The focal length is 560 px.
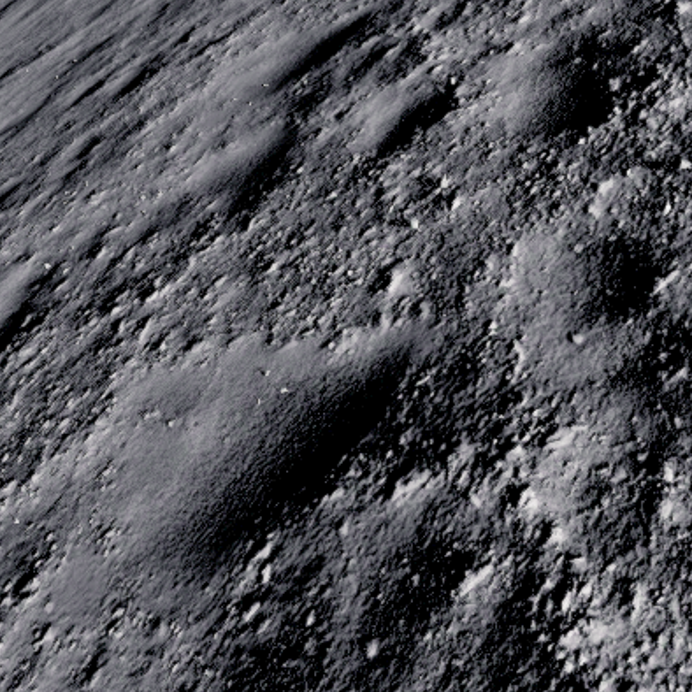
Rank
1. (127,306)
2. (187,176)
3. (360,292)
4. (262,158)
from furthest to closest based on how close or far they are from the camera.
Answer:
(187,176)
(262,158)
(127,306)
(360,292)

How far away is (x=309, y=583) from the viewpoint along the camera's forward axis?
76.0 inches

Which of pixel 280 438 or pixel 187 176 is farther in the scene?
pixel 187 176

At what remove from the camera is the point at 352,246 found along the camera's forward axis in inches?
122

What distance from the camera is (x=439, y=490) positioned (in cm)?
194

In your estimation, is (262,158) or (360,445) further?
(262,158)

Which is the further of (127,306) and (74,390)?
(127,306)

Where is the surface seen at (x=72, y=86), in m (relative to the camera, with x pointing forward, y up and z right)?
(8.31, 3.53, -3.73)

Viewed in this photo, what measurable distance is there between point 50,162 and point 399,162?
4757 mm

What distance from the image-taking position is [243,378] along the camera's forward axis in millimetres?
2795

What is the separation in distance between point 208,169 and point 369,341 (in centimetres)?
269

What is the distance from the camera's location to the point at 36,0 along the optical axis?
15.5 meters

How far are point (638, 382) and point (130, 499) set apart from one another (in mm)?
2193

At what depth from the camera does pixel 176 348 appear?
10.5 feet

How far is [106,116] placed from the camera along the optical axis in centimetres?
670

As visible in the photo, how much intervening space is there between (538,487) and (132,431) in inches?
80.6

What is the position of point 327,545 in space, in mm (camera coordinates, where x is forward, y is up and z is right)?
(1996, -728, -62)

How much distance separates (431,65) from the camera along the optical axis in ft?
13.4

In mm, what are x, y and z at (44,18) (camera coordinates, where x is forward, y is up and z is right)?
(13137, 7002, -6441)

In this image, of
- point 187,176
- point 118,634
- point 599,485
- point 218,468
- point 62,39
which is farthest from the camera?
point 62,39

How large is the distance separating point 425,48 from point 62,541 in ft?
13.1

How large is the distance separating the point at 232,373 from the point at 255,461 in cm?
59

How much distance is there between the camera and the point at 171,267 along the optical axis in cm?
383
